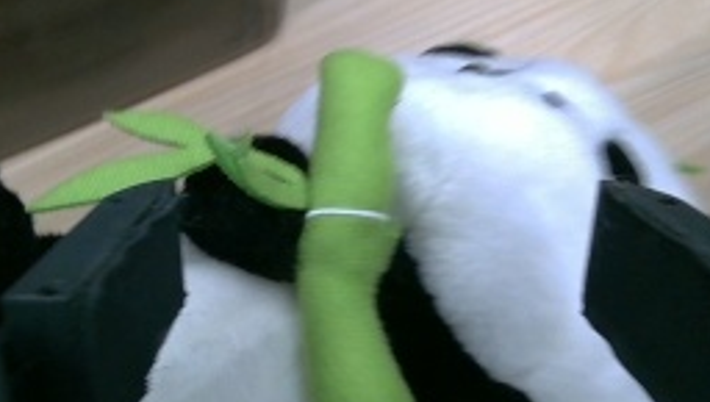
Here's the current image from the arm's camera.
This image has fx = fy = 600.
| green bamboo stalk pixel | (350, 314) |
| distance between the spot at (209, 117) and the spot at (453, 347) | 172 mm. |
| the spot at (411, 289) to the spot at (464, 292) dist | 14 mm. |
